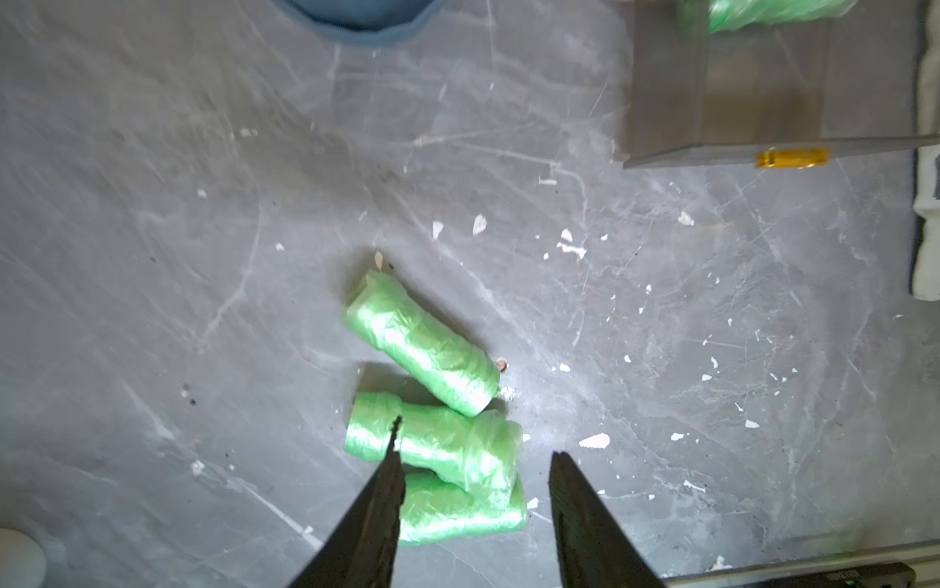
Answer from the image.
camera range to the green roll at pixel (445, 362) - 20.2 centimeters
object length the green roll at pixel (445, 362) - 10.6 centimeters
